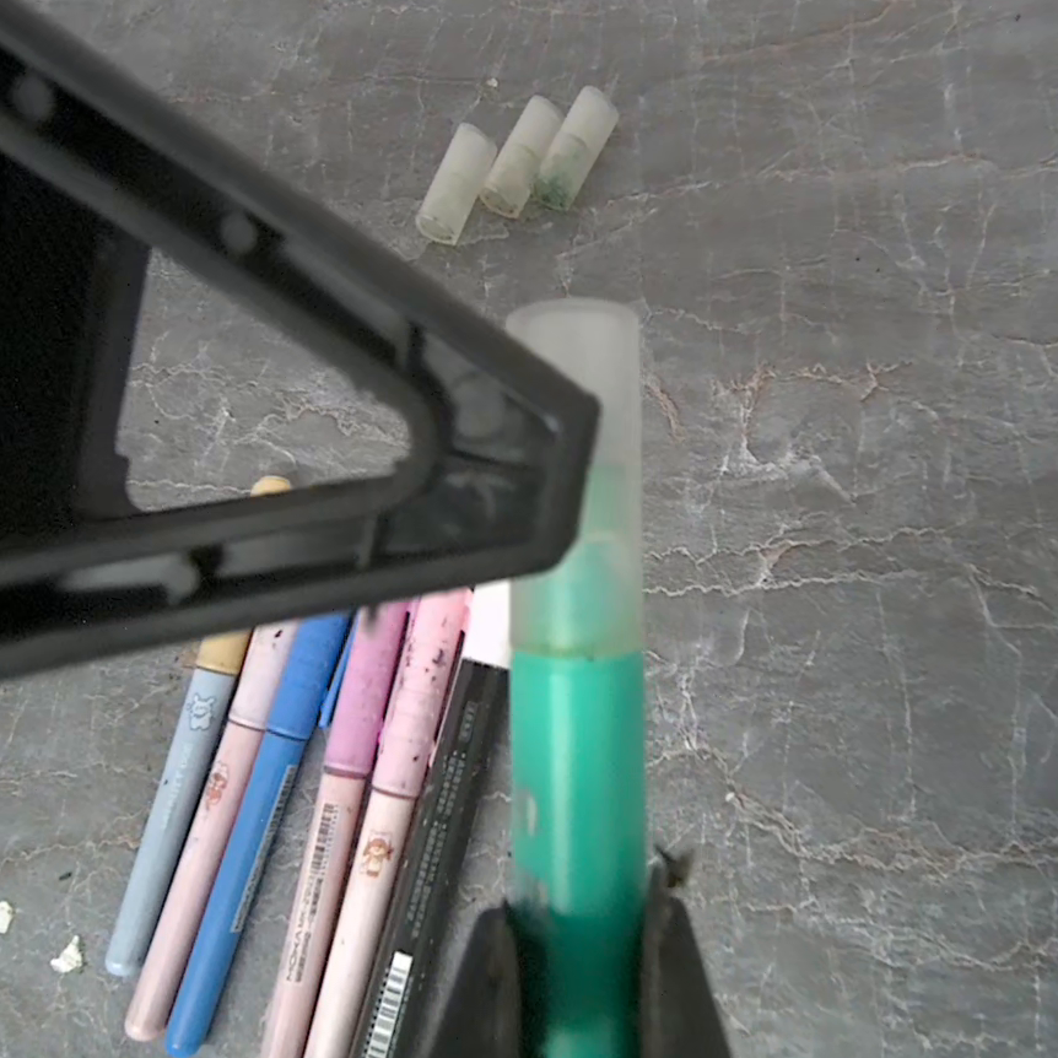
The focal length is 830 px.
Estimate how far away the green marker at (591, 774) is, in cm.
8.7
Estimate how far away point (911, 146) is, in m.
0.250
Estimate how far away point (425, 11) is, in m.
0.328
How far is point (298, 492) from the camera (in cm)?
7.5
